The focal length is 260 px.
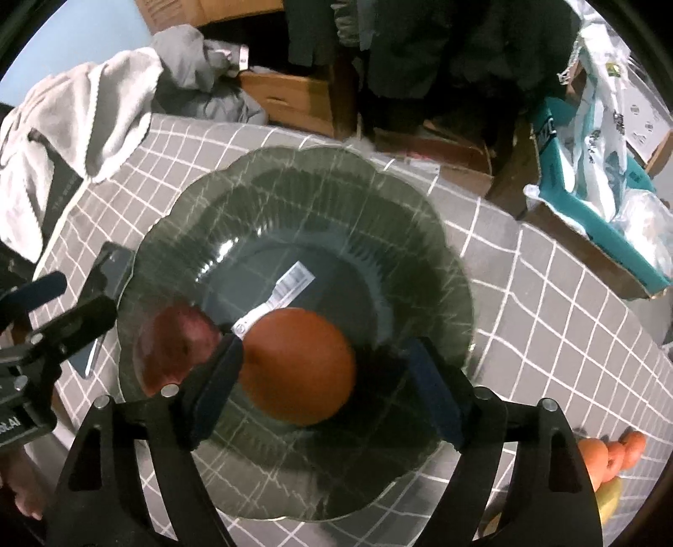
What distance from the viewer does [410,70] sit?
27.0 cm

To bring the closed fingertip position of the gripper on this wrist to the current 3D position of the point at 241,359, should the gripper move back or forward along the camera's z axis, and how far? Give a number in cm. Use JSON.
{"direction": "back", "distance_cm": 2.4}

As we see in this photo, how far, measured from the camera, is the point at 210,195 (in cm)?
20.3

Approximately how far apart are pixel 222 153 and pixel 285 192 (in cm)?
10.0

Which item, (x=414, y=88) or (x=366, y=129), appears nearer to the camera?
(x=414, y=88)

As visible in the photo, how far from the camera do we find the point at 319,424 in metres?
0.150

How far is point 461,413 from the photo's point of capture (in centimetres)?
6.1

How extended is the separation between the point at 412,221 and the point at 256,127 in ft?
0.635

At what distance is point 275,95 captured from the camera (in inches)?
24.21

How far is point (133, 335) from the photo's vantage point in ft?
0.510

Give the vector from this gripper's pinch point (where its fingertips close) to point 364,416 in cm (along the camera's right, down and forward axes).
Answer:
(2.3, 5.4, 1.5)

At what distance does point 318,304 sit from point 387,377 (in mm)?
68

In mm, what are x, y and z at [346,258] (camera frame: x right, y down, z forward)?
(15, -10, 185)

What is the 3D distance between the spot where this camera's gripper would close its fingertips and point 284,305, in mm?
64

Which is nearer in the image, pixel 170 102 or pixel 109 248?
pixel 109 248

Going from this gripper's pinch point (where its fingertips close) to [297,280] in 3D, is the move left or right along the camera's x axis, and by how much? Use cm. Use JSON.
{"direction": "left", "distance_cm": 2.2}

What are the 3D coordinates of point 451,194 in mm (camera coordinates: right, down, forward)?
(98, -60, 179)

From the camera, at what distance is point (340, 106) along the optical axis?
581 mm

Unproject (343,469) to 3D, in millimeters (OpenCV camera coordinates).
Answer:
(11, 125, 130)

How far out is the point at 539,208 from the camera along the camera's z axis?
250mm

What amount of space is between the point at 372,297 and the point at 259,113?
749 mm

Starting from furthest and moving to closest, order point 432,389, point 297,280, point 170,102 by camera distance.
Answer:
point 170,102, point 297,280, point 432,389

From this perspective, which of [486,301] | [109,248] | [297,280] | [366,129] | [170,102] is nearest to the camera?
[486,301]

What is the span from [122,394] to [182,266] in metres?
0.121

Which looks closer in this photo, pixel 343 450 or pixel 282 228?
pixel 343 450

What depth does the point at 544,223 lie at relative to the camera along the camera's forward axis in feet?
0.845

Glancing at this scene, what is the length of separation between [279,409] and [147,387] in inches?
3.47
